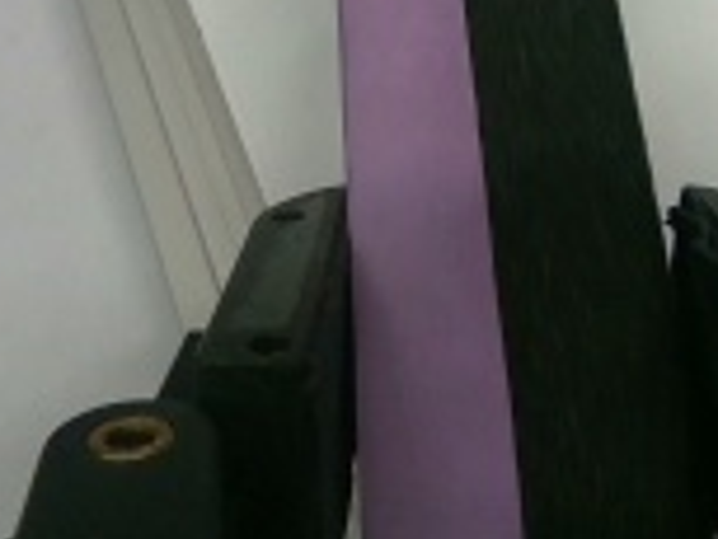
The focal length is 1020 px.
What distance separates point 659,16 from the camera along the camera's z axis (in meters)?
0.157

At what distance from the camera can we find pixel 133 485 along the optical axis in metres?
0.069

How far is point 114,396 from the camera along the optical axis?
0.157 meters

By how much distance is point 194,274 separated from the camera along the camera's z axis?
0.159 meters

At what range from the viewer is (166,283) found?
16.2 centimetres

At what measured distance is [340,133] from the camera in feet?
0.516

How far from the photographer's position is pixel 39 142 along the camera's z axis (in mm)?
178

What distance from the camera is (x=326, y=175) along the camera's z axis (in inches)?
6.23

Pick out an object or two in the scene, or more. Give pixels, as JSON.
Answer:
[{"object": "purple-and-black foam eraser", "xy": [495, 171]}]
